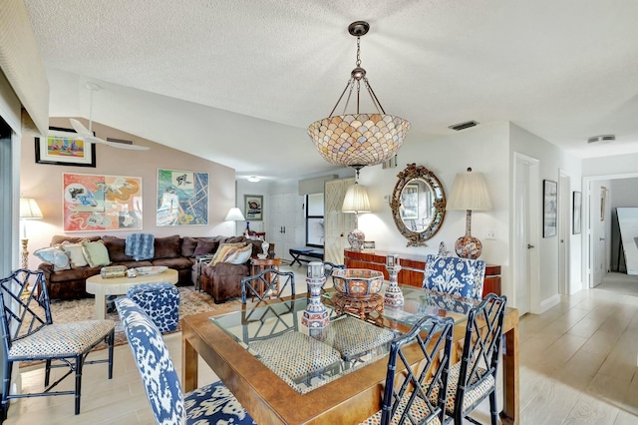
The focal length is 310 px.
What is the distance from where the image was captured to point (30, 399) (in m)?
2.07

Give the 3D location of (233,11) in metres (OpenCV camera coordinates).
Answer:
(-0.45, -1.05, 1.61)

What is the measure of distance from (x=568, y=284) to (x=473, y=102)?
3.92 metres

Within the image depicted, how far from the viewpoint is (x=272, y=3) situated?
5.07ft

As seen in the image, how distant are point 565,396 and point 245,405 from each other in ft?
7.79

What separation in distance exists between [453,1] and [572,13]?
654 millimetres

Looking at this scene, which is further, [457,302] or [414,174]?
[414,174]

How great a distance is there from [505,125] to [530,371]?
7.91 ft

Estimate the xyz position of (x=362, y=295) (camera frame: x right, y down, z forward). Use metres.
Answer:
(0.25, 0.49, 1.80)

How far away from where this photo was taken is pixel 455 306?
1936mm

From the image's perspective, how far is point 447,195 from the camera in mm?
3859

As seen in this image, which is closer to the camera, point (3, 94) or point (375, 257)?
point (3, 94)

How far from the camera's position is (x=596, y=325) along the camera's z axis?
11.6 feet

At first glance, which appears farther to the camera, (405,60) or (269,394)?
(405,60)

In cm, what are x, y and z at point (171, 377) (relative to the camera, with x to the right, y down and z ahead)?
(-47, 53, 98)

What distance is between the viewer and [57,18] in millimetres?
1679

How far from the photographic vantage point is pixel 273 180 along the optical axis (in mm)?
9172

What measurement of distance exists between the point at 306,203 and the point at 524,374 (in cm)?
626

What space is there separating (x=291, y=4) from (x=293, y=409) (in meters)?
1.75

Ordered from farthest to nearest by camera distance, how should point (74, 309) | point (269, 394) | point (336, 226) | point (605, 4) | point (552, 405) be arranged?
point (336, 226) > point (74, 309) > point (552, 405) > point (605, 4) > point (269, 394)

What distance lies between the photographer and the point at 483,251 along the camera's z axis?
3510mm

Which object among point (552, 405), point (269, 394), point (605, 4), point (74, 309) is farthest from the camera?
point (74, 309)

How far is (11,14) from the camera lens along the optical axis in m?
1.27
